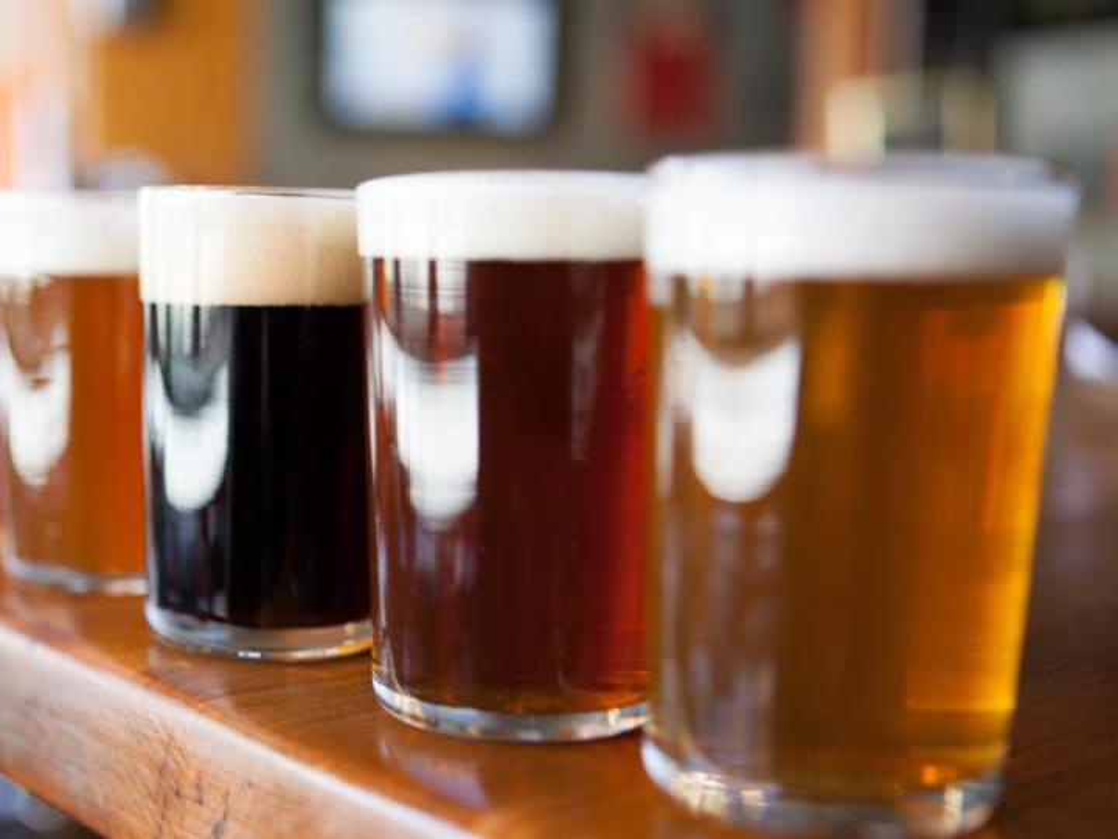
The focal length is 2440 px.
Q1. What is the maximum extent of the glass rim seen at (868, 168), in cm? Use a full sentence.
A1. The estimated length of the glass rim seen at (868, 168) is 6.4 cm.

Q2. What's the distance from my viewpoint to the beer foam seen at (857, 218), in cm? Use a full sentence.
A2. The beer foam seen at (857, 218) is at a depth of 36.1 cm.

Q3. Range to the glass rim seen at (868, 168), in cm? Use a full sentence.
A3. In this image, the depth of the glass rim seen at (868, 168) is roughly 36.6 cm.

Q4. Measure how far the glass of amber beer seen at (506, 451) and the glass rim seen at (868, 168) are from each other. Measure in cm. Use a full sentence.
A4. Between the glass of amber beer seen at (506, 451) and the glass rim seen at (868, 168), the distance is 8.3 cm.

